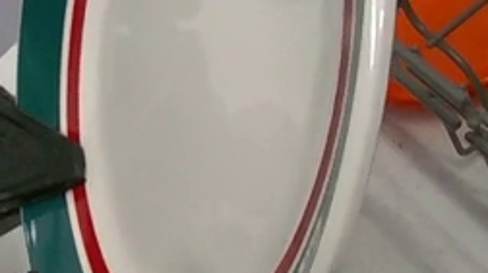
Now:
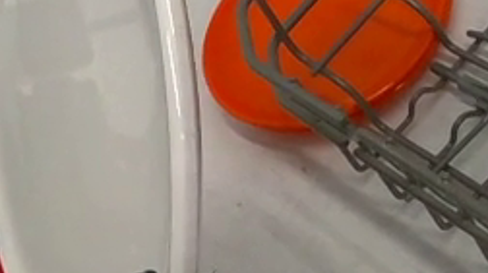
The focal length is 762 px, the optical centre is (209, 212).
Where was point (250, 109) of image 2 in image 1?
hidden
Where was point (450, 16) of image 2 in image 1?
out of view
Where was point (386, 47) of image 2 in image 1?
out of view
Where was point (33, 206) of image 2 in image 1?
[137, 145]
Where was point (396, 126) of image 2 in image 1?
out of view
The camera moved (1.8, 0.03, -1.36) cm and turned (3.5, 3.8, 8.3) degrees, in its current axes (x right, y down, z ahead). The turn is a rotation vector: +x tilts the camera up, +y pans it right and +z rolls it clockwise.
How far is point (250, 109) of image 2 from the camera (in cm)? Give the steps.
In image 1: hidden, so can't triangulate
Depth by eye ≈ 44.5 cm
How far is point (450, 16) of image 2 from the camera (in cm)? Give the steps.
In image 1: out of view, so can't triangulate
Depth by eye ≈ 42.3 cm
